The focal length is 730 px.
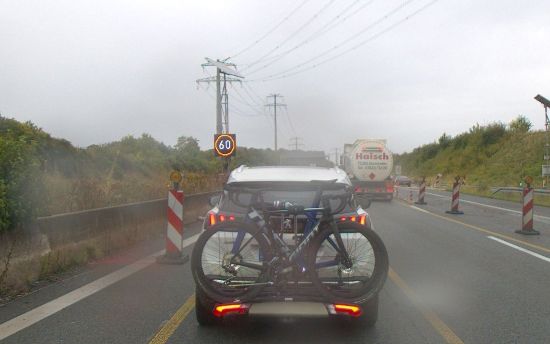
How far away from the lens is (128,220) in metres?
15.4

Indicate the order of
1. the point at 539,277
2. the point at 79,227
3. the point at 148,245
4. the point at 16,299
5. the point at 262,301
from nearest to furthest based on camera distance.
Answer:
the point at 262,301 → the point at 16,299 → the point at 539,277 → the point at 79,227 → the point at 148,245

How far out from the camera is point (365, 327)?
19.6 ft

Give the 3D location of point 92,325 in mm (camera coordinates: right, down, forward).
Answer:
(-1828, 1467, 7387)

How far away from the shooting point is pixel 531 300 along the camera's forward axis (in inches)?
343

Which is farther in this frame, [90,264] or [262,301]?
[90,264]

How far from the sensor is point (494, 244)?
15812 millimetres

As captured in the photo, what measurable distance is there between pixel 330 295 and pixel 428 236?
41.0ft

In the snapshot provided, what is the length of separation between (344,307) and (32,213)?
18.4 feet

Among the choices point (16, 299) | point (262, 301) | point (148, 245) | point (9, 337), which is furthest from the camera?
point (148, 245)

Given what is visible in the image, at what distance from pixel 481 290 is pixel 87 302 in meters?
5.04

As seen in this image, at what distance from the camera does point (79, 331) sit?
23.4 ft

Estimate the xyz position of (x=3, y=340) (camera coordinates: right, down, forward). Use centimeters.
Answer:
(-247, 146, 676)

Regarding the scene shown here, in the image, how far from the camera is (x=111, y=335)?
6.91 m

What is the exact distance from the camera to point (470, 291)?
9511mm

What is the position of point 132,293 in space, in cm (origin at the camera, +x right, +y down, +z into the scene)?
(-178, 145, 924)

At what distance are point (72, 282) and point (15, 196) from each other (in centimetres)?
146

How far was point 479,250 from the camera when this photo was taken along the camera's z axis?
14.4 meters

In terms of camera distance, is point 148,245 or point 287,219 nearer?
point 287,219

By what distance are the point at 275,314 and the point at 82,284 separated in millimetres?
4874

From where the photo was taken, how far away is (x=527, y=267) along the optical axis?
12037 mm

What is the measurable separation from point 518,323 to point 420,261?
17.3ft
